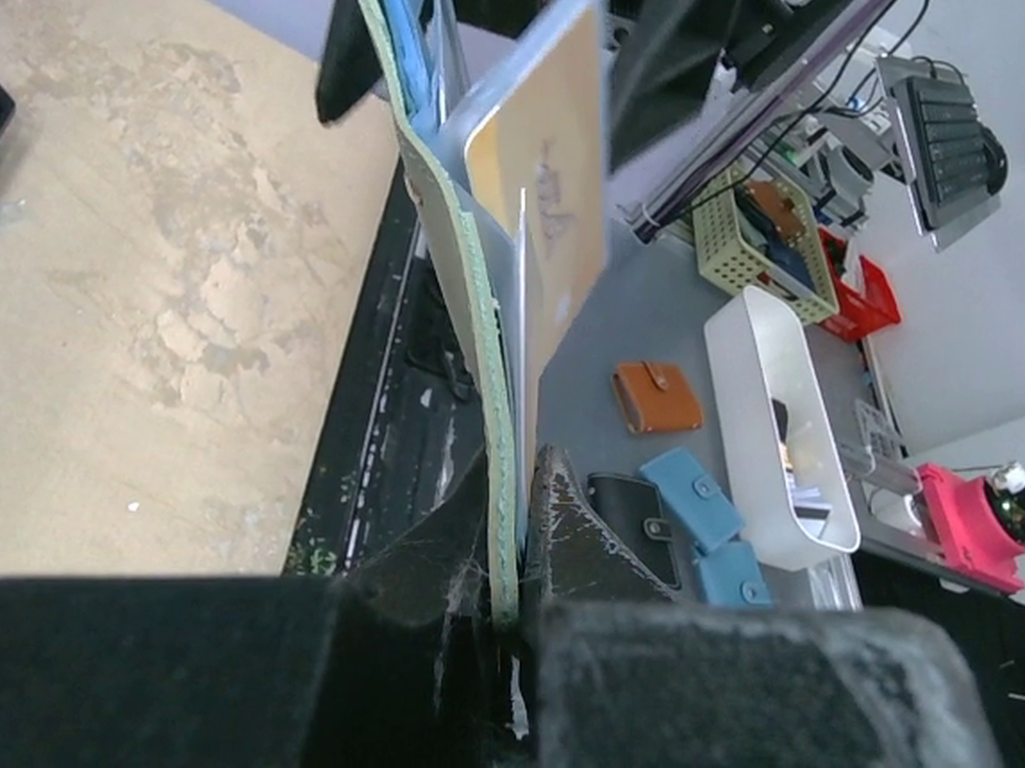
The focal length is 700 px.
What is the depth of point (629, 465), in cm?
68.9
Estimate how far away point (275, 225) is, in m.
0.604
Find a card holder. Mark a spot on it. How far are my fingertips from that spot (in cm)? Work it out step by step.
Where the fingertips would meet: at (527, 462), depth ~ 14.8 cm
Card holder: at (625, 500), depth ~ 63.6 cm
Ahead = object depth - fingertip depth = 63.6 - 14.8 = 48.8 cm
Right of the fingertips ~ 6.3 cm
Down from the fingertips ~ 11.7 cm
Distance = sqrt(ahead**2 + right**2 + down**2) = sqrt(48.8**2 + 6.3**2 + 11.7**2) = 50.6 cm
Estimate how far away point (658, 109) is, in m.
0.215
